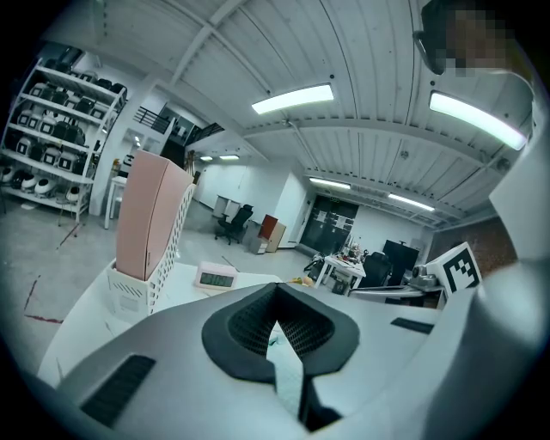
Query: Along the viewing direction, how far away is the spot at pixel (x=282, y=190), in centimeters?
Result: Estimated at 340.2 cm.
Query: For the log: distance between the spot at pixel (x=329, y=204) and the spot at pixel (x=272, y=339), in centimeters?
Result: The distance is about 474.2 cm.
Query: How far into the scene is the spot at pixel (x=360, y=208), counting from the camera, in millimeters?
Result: It's 3955 mm away.
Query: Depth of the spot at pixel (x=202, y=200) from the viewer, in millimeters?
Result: Roughly 4644 mm from the viewpoint.
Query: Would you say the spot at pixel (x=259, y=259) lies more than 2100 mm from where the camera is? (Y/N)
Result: Y.
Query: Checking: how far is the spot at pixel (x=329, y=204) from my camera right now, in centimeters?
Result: The spot at pixel (x=329, y=204) sits about 449.9 cm away.
